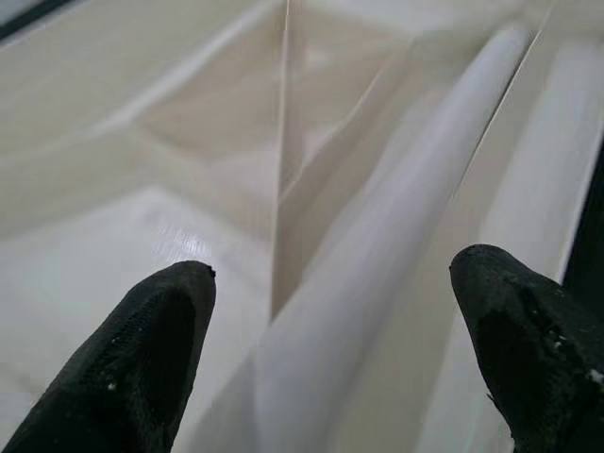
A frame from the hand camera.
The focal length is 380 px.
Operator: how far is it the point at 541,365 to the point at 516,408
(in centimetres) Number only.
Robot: 1.1
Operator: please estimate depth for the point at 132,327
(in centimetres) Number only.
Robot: 6.7
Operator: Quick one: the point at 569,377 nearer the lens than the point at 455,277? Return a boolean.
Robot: True
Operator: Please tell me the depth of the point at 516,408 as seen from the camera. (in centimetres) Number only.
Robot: 6.9
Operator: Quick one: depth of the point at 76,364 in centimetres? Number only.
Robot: 6.1
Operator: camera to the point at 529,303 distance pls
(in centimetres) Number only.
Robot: 6.9
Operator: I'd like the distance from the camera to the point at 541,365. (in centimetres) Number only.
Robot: 6.5
